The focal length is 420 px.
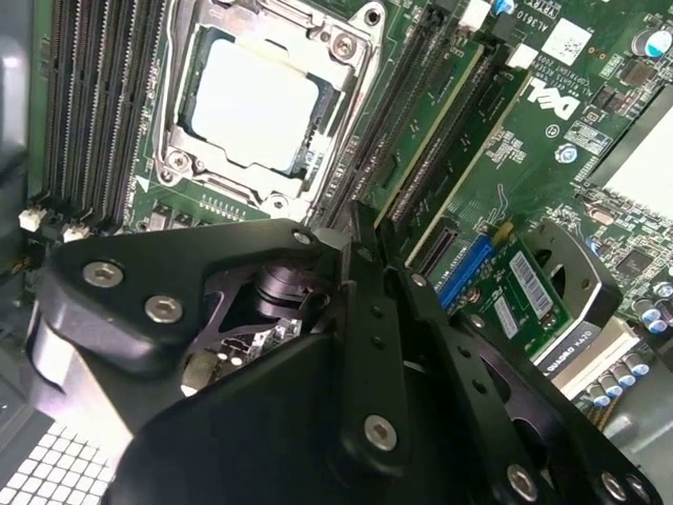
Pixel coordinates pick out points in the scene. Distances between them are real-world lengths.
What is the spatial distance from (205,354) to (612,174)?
0.217 meters

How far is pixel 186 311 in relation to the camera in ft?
0.237

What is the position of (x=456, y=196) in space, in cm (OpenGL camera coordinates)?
(5.3, 2.3, -18.0)

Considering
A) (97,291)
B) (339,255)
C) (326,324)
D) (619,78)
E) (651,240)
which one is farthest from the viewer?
(651,240)

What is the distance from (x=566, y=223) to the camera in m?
0.182

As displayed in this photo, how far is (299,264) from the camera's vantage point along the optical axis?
0.364 ft

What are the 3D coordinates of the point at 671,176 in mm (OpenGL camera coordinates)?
(130, 29, -159)

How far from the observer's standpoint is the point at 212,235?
0.315 feet

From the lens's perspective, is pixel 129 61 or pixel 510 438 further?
pixel 129 61

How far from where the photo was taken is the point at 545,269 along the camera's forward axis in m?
0.146

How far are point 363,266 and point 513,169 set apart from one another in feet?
0.302

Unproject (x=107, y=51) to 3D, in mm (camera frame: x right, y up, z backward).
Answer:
(-88, 77, -160)

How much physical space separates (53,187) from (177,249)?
14.6 cm

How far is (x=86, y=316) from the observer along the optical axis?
0.212 feet

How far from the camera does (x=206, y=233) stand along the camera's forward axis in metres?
0.096

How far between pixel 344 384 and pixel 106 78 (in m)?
0.161

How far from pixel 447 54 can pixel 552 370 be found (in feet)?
0.380

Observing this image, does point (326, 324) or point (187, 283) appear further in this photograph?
point (326, 324)

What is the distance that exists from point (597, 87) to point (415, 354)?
12.7 cm

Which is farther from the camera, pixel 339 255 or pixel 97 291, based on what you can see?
pixel 339 255

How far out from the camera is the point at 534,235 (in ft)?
0.524

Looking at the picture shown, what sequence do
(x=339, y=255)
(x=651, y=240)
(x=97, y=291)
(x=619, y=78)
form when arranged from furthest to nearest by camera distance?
(x=651, y=240), (x=619, y=78), (x=339, y=255), (x=97, y=291)

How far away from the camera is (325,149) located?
17.1 centimetres
